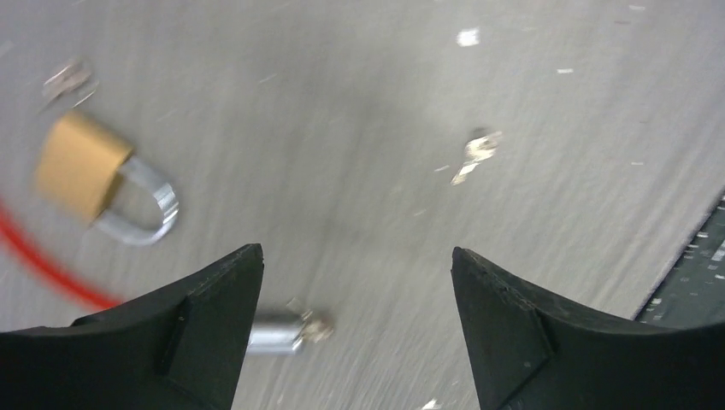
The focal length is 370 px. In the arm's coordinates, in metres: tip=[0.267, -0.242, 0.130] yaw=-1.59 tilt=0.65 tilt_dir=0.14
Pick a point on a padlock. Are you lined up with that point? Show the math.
Padlock: pixel (85, 171)
Going straight down, the gripper lands at: (377, 193)
Gap right in the image ≈ -0.206 m
Gap up in the image ≈ 0.016 m
Image right, in the arm's axes = (cos(yaw), sin(yaw)) = (cos(-1.59), sin(-1.59)) = (-0.019, -1.000)
Image up, in the arm's axes = (-sin(yaw), cos(yaw)) = (1.000, -0.019)
Move = gap right · image right + gap up · image up = -0.206 · (-0.019, -1.000) + 0.016 · (1.000, -0.019) = (0.020, 0.206) m
New position = tip + move = (0.267, -0.242) + (0.020, 0.206) = (0.287, -0.036) m
Length of the move = √(0.020² + 0.206²) = 0.207 m
Lined up (within 0.02 m)? 0.207 ≥ 0.02, so no
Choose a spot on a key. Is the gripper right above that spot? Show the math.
Key: pixel (479, 149)
Going straight down, the gripper lands at: (377, 193)
Gap right in the image ≈ 0.067 m
Gap up in the image ≈ 0.031 m
Image right, in the arm's axes = (cos(yaw), sin(yaw)) = (cos(-1.59), sin(-1.59)) = (-0.019, -1.000)
Image up, in the arm's axes = (-sin(yaw), cos(yaw)) = (1.000, -0.019)
Move = gap right · image right + gap up · image up = 0.067 · (-0.019, -1.000) + 0.031 · (1.000, -0.019) = (0.030, -0.068) m
New position = tip + move = (0.267, -0.242) + (0.030, -0.068) = (0.297, -0.310) m
Length of the move = √(0.030² + (-0.068)²) = 0.074 m
Lined up (within 0.02 m)? 0.074 ≥ 0.02, so no
